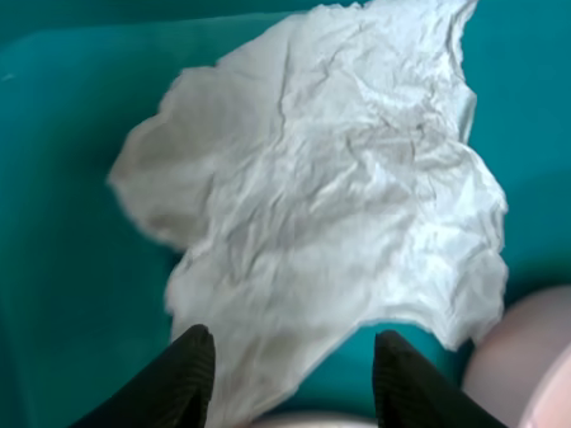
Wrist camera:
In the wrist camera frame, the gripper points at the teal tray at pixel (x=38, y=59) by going up.
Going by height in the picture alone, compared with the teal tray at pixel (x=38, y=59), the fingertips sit lower.
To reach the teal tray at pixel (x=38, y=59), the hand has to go left.
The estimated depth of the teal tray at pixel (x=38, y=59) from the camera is 5.2 in.
